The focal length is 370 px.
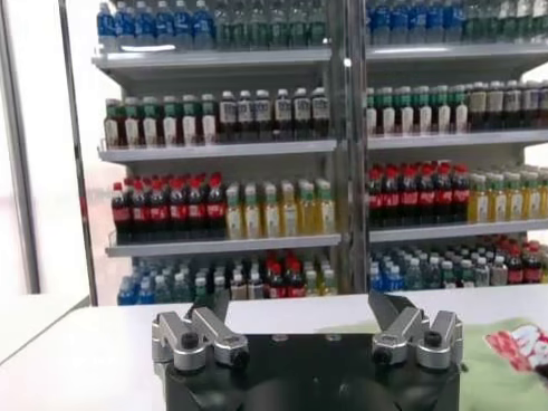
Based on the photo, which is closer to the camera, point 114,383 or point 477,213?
point 114,383

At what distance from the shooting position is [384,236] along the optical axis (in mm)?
1417

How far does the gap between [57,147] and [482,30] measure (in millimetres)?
2156

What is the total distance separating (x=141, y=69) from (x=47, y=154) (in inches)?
39.23

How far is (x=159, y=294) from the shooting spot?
1417 millimetres

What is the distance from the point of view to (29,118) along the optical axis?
79.60 inches

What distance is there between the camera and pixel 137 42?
1.391 meters

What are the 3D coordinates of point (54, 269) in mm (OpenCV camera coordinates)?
(-1272, 371, 2119)

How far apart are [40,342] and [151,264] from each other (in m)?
1.206

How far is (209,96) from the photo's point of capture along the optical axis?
4.693 ft

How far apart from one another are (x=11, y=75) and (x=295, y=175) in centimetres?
161.9

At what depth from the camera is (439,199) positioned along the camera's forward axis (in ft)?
4.765

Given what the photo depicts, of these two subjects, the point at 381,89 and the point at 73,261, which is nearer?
the point at 381,89

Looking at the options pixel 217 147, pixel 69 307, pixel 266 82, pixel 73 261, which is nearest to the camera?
pixel 69 307

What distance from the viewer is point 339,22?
133.0 cm

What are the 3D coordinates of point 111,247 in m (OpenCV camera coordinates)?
(-0.622, 0.160, 1.403)

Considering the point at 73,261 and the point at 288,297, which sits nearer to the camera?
the point at 288,297

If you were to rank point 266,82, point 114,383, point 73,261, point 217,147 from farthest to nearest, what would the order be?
point 73,261, point 266,82, point 217,147, point 114,383

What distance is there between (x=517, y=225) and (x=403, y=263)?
18.29 inches

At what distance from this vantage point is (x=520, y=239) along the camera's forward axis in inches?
68.54

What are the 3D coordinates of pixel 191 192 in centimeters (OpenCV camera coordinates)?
(-31.5, -4.8, 141.1)

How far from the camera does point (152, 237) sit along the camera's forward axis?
1419mm

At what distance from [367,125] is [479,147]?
71.1 cm
